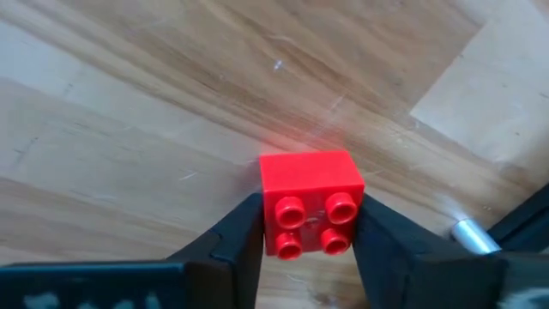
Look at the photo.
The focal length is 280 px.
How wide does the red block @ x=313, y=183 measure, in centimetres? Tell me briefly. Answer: The width across the red block @ x=313, y=183 works out to 3.1 cm.
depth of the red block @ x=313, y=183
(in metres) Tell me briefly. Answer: The red block @ x=313, y=183 sits 0.087 m from the camera.
